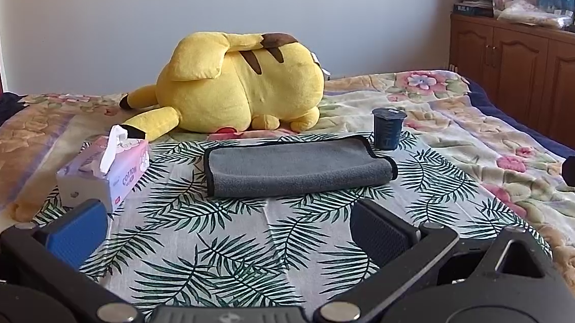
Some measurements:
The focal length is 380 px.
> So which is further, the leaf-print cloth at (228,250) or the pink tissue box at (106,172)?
pink tissue box
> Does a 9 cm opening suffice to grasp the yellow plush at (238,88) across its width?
Nope.
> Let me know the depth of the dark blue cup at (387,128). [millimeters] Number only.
657
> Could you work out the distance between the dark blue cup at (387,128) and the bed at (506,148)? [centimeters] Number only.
33
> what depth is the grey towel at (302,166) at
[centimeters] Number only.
59
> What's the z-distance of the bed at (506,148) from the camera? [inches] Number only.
27
